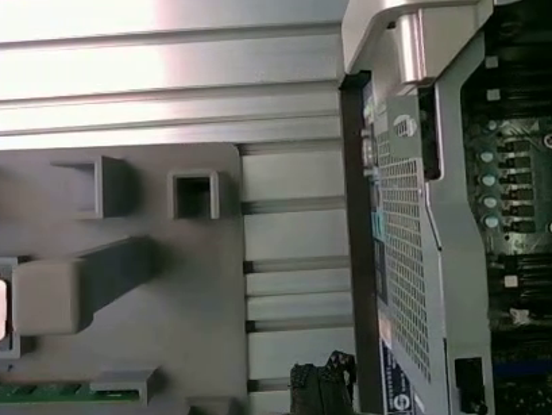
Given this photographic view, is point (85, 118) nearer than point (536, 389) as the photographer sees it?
No

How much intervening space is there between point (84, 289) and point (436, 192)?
5.86 inches

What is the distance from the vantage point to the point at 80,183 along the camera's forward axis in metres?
0.361

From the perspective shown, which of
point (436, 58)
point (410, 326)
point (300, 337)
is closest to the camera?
point (436, 58)

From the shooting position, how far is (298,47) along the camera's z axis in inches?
14.15

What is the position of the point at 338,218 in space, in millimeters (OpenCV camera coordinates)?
(42, 7, 363)

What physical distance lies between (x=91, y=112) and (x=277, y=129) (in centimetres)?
12.8

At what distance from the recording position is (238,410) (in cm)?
36.3

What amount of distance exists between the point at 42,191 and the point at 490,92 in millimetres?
297

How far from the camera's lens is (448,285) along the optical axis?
0.192 m

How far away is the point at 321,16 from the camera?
35.8 centimetres

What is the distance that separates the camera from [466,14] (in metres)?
0.191

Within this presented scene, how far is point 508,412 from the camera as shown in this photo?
0.927 ft

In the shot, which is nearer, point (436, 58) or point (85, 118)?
point (436, 58)

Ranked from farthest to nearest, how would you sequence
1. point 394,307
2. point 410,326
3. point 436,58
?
point 394,307 > point 410,326 > point 436,58

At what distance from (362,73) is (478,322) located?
16.4 cm

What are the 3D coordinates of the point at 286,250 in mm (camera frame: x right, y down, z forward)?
(7, 29, 365)

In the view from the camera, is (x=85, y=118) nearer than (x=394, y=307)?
No

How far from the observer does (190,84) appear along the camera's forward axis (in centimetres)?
36.2

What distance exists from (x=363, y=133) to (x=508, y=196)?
0.102 metres

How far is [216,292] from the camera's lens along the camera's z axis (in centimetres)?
36.2

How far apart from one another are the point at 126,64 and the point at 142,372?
0.206 metres

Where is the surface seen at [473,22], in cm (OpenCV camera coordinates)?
(7.3, -6.8, 19.2)
